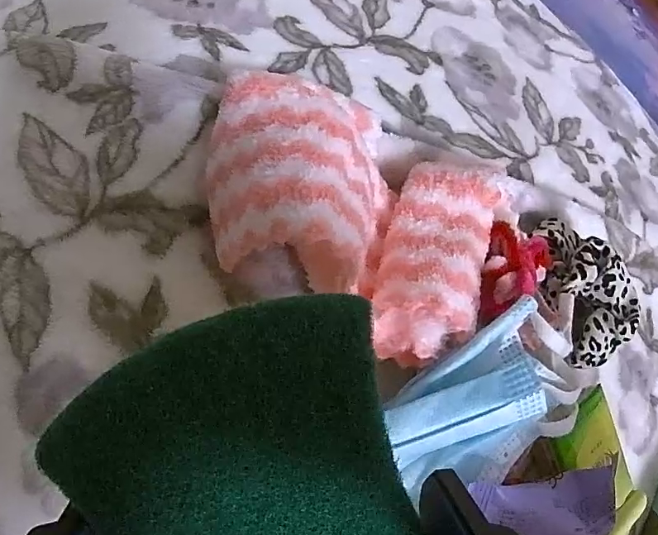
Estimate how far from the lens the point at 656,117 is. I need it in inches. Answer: 14.7 inches.
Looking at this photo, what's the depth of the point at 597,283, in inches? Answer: 8.6 inches.
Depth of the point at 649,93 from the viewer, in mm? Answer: 363 millimeters.
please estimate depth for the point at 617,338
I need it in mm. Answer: 214 millimeters.
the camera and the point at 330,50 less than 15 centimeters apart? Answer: Nope.
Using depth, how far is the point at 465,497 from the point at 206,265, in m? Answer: 0.133 meters.
